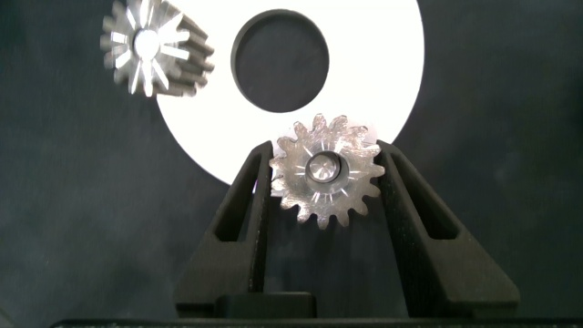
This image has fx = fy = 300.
Please tell me the depth of the spot at (x=162, y=19) as seen from the camera.
Answer: 125 millimetres.
What distance is there between the spot at (x=255, y=75) and the spot at (x=98, y=251)?
Answer: 148 millimetres.
I need the depth offset of the spot at (x=48, y=218) relative to the spot at (x=485, y=136), please.
Answer: 40 millimetres.
How much distance separates the camera from the seated gear at (x=155, y=46)?
Answer: 125 millimetres.
